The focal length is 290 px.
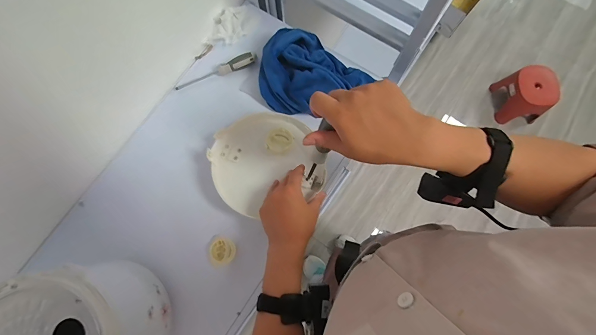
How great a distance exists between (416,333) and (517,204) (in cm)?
24.2

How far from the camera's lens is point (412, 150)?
312mm

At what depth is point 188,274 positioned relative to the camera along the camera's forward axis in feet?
2.104

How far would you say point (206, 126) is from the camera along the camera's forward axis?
0.624m

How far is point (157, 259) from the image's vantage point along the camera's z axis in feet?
2.012

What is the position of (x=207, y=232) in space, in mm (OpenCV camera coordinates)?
(-208, 149, 668)

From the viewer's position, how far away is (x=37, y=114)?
54.4 centimetres

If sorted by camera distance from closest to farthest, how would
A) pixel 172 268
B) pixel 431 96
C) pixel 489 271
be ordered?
pixel 489 271 → pixel 172 268 → pixel 431 96

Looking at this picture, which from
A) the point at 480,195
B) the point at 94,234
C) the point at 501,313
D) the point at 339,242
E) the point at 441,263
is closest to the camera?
the point at 501,313

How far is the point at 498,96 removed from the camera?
5.349 feet

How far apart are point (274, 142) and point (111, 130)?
0.361 metres

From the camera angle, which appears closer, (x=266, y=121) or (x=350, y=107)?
(x=350, y=107)

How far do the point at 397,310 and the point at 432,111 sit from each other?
186.5 centimetres

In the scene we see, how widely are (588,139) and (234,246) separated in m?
2.130

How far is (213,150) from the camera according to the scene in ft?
1.816

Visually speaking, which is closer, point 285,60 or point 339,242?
point 285,60

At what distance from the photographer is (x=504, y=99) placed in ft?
5.266

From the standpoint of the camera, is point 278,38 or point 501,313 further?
point 278,38

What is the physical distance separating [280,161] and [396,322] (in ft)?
1.186

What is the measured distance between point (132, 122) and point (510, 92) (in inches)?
69.92

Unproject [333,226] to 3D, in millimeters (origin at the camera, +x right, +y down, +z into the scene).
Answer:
(187, 306, 1512)

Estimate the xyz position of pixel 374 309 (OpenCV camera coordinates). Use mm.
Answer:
(75, 140, 286)

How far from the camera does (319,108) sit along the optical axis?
336 mm
